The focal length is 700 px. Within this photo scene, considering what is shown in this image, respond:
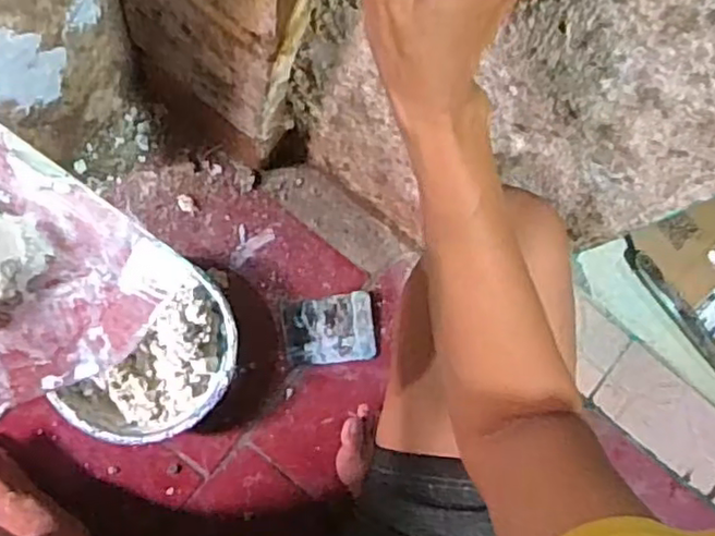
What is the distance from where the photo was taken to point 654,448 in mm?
861

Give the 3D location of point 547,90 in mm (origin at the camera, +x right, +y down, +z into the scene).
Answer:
(115, -106, 437)

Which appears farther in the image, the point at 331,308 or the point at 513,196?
the point at 331,308

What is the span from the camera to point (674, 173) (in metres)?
0.423

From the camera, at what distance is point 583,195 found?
500mm

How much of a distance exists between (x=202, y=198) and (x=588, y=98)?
1.632 feet

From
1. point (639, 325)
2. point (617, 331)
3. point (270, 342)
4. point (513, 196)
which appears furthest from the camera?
point (639, 325)

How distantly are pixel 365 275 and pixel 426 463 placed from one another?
0.337m

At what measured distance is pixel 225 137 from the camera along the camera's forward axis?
2.668 feet

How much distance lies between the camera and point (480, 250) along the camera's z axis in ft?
1.253

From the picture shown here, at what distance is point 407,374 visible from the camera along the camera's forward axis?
52.7 centimetres

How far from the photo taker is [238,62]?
23.51 inches

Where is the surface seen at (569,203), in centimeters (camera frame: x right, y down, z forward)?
(15.4, -4.6, 52.1)

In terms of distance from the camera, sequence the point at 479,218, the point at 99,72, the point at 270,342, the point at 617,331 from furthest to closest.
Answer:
the point at 617,331
the point at 270,342
the point at 99,72
the point at 479,218

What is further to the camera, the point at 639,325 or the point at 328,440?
the point at 639,325

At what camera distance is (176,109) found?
0.821 m

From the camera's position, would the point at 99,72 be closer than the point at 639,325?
Yes

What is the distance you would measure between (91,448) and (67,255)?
0.516 metres

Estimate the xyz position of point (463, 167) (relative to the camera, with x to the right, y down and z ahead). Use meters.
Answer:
(0.053, -0.050, 0.361)

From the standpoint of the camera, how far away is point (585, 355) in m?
0.868

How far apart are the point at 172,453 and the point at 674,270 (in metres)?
0.736

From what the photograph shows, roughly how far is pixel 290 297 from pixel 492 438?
1.403 ft

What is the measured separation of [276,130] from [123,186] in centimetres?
19.7
